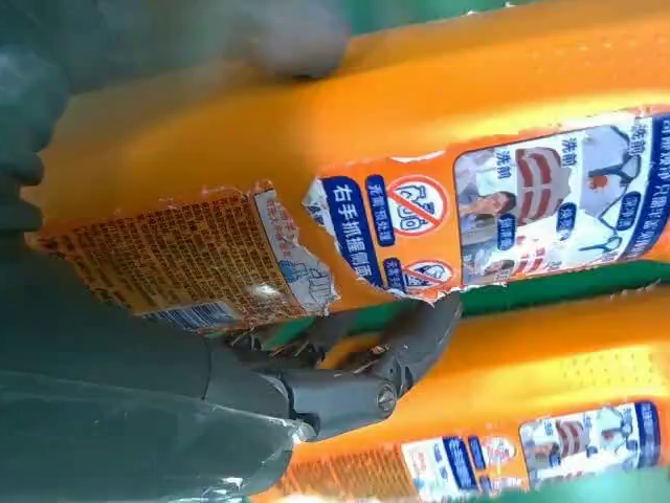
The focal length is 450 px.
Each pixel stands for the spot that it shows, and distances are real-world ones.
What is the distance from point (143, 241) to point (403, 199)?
62 millimetres

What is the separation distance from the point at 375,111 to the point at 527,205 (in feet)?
0.136

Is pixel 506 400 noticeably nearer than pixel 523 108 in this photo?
No

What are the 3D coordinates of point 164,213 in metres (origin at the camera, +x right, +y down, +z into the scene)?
(-0.039, -0.009, 0.106)

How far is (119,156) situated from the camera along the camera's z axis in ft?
0.350

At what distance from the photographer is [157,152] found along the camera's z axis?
0.346 feet

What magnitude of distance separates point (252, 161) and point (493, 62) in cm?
5.7

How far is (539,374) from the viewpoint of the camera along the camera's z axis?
0.502 feet

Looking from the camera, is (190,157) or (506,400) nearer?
(190,157)

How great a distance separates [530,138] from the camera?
0.095 metres

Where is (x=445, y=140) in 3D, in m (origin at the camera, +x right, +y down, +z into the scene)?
(0.024, -0.024, 0.096)

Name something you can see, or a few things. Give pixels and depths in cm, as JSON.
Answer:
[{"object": "gripped bottle", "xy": [492, 115], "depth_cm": 9.5}]

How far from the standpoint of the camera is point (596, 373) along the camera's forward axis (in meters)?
0.150

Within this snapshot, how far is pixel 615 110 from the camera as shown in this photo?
3.66 inches

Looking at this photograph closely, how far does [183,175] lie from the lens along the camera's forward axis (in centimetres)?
10.5

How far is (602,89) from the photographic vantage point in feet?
0.305
